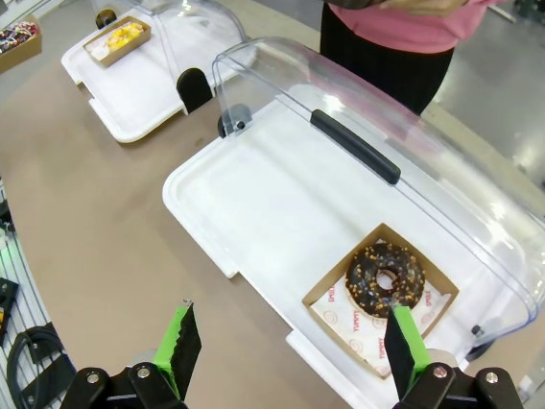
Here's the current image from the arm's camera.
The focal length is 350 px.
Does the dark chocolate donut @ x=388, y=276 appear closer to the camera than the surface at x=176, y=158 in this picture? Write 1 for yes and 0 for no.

1

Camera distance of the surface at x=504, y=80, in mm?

1807

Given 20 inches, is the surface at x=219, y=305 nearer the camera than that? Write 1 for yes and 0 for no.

1

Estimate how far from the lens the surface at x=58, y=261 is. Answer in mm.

469

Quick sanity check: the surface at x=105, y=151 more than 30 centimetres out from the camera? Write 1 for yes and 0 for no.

1

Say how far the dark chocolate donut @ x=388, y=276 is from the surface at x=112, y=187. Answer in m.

0.43

